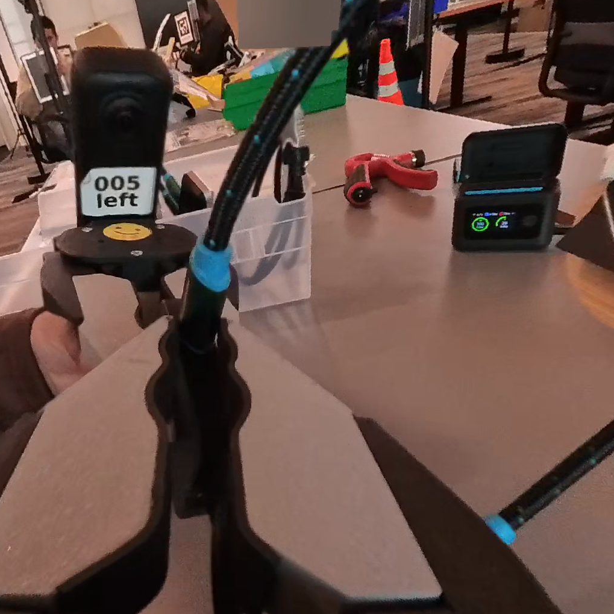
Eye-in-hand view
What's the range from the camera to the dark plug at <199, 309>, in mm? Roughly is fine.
132 mm

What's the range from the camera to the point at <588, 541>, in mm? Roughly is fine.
232 mm

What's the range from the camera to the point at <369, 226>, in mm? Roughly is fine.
584 mm

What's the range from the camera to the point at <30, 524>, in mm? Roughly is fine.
62 mm

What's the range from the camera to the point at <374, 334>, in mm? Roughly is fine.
392 mm

